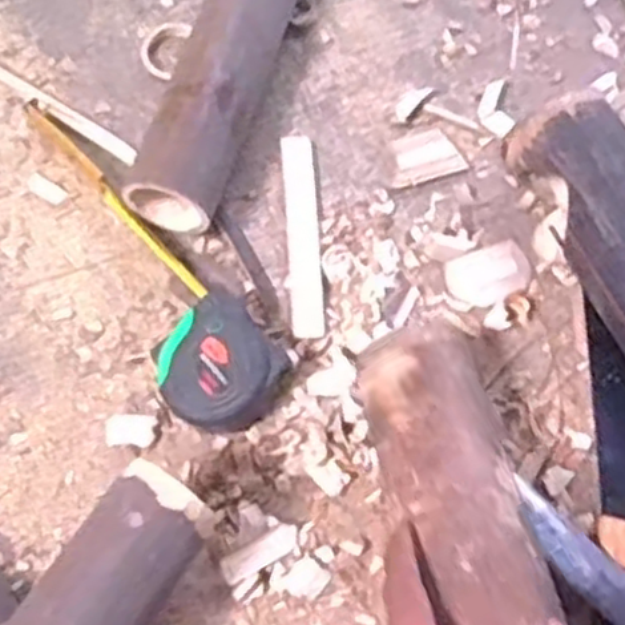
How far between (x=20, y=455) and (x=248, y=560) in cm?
16.5

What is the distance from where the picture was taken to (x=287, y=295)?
67.2 centimetres

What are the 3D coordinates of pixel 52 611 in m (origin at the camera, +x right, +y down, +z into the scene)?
(-0.134, 0.154, 0.484)

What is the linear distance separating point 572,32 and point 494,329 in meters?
0.291

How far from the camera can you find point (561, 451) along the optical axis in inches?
25.51

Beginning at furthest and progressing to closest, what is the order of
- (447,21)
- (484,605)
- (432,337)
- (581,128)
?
(447,21)
(581,128)
(432,337)
(484,605)

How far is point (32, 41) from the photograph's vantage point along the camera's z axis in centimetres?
73.8

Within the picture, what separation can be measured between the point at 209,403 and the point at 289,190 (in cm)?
19.1

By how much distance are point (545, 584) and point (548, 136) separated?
308 mm

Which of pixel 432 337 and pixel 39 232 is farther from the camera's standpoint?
pixel 39 232

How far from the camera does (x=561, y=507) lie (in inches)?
24.75

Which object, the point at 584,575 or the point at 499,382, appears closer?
the point at 584,575

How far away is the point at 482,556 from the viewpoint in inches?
19.44

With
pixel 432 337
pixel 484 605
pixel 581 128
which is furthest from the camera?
pixel 581 128

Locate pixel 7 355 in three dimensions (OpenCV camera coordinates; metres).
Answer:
(-0.209, 0.030, 0.640)

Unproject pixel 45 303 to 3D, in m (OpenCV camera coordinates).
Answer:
(-0.187, -0.006, 0.659)

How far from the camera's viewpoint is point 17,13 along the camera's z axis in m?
0.746

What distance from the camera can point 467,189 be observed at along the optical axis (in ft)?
2.364

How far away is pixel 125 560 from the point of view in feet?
1.628

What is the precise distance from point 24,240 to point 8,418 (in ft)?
0.435

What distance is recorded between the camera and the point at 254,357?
606 millimetres

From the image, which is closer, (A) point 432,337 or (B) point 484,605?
(B) point 484,605
